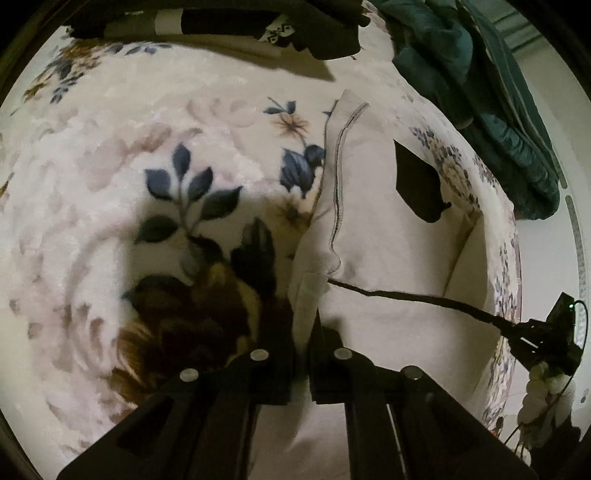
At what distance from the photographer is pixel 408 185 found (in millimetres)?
215

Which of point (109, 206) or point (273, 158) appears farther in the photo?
point (273, 158)

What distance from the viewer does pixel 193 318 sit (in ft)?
0.373

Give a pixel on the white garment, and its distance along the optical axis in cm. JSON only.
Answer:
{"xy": [388, 236], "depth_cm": 18.0}

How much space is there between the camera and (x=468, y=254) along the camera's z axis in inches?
8.68

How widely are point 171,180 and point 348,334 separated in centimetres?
14.7

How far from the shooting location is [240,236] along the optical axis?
0.135 m

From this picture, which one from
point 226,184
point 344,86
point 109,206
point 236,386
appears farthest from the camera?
point 344,86

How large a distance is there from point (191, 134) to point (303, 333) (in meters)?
0.140

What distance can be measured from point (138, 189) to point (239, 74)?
0.135 meters

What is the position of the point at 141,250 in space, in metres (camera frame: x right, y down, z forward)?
(-0.086, 0.000, 0.105)

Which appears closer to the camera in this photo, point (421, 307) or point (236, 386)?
point (236, 386)

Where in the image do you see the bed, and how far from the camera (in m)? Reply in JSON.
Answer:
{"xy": [111, 207], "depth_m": 0.096}

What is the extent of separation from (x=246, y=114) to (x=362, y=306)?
0.538 feet

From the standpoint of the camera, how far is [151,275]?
0.107 metres

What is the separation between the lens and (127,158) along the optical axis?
4.07 inches

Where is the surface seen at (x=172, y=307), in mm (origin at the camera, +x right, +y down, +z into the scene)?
(-68, 31, 109)

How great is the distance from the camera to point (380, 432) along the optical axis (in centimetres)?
4.3

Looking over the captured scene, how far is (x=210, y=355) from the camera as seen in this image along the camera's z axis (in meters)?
0.114
